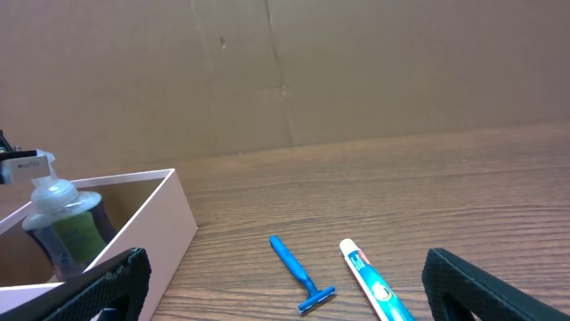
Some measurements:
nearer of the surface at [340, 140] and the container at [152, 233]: container at [152, 233]
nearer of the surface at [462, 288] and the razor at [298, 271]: surface at [462, 288]
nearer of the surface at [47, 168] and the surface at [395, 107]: surface at [47, 168]
